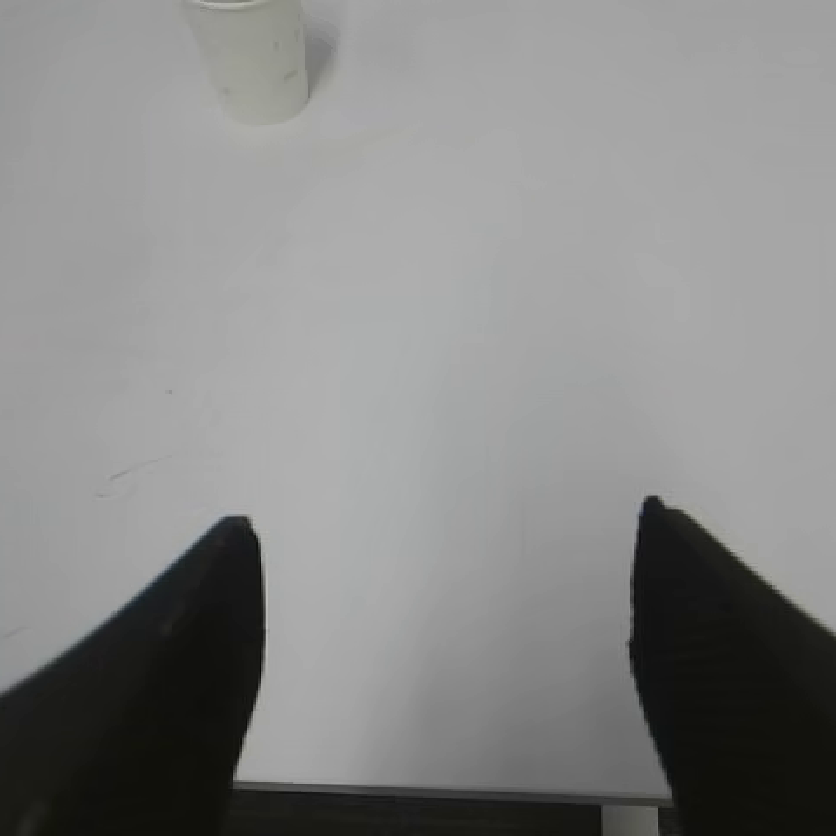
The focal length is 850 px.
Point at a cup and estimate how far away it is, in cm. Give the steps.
Pixel: (251, 39)
Edges: (204, 62), (303, 62)
Span in the image = 303 − 204 = 99 px
Physical span ≈ 5.5 cm
Distance from the camera = focal length × physical span / span in the image = 850 × 5.5 / 99 = 47.2 cm
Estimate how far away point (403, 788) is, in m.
0.306
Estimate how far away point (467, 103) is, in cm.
52.1
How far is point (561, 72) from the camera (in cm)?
53.8
